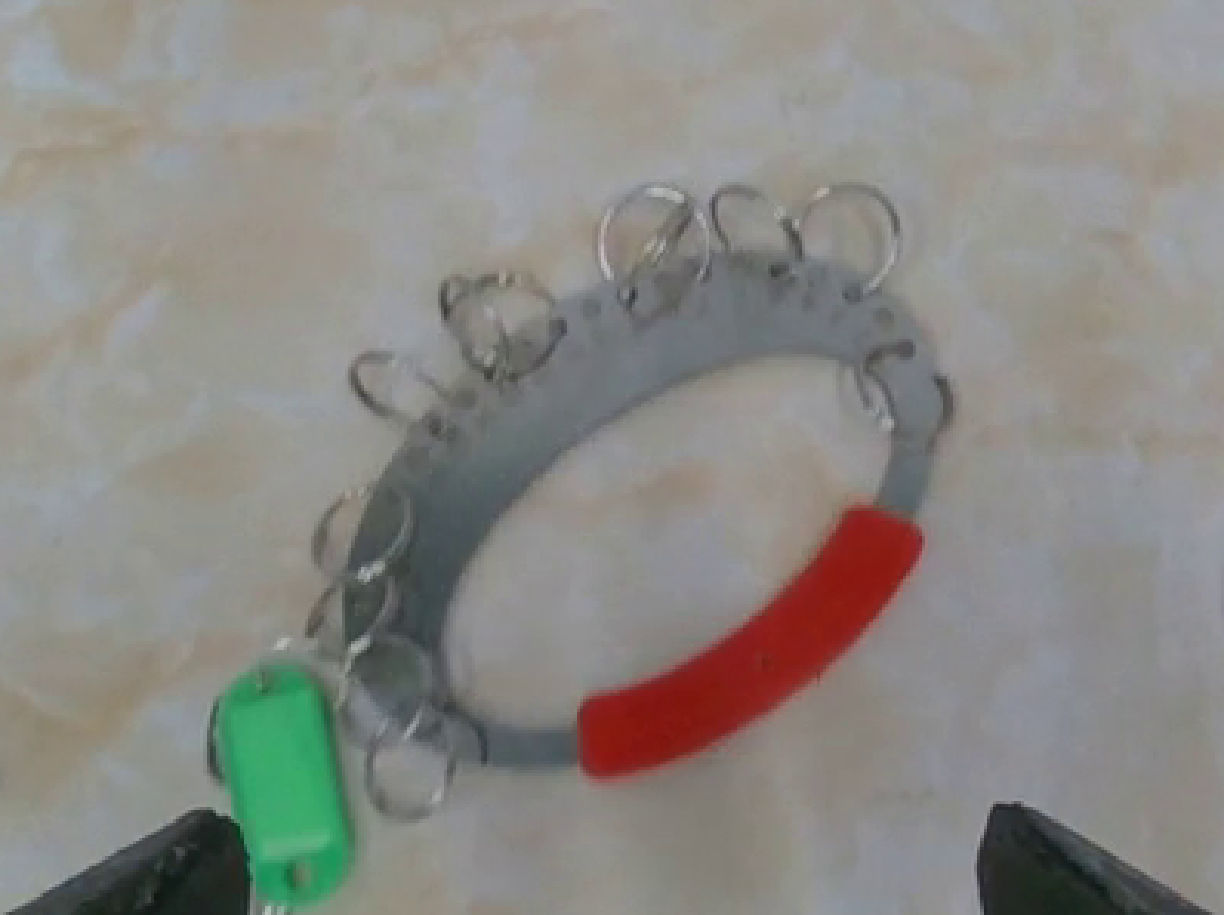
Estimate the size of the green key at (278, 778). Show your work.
Physical span ≈ 4.8 cm
Edge pixels: (260, 668), (300, 905)
Span in the image = √((300 - 260)² + (905 - 668)²) = 240 px
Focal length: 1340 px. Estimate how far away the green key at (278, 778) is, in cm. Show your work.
Distance from the camera = focal length · physical span / span in the image = 1340 · 4.8 / 240 = 26.8 cm
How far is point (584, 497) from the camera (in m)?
0.277
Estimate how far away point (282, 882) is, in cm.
26.3
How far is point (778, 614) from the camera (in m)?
0.267
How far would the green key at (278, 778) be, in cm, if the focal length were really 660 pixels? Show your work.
Distance from the camera = focal length · physical span / span in the image = 660 · 4.8 / 240 = 13.2 cm
